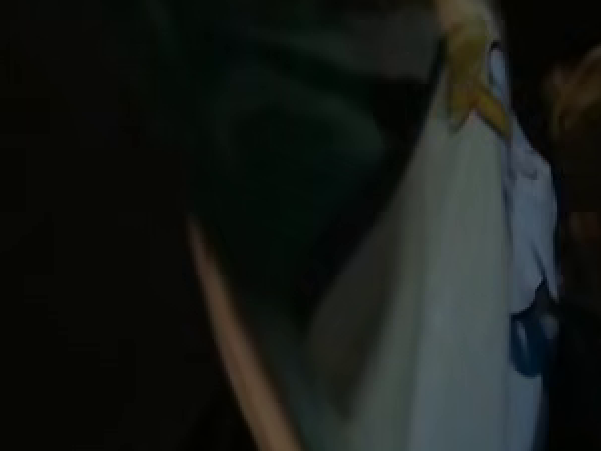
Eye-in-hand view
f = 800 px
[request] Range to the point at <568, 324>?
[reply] around 84 millimeters
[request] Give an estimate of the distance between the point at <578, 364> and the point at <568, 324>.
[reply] around 7 millimeters
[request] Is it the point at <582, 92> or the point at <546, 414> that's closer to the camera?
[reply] the point at <546, 414>
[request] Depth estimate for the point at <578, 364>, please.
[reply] around 78 millimeters
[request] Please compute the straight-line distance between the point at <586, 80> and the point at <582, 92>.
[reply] around 12 millimeters
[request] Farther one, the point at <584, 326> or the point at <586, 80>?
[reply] the point at <586, 80>
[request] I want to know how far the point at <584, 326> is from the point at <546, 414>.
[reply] around 12 millimeters
